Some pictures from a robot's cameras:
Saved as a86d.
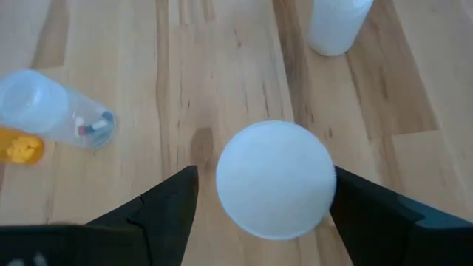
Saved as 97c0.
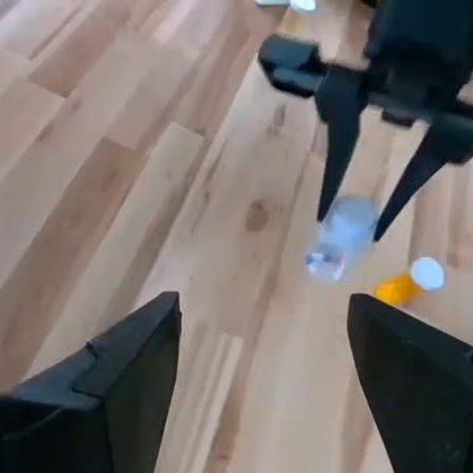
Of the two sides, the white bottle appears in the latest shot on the right.
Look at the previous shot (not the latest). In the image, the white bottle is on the right.
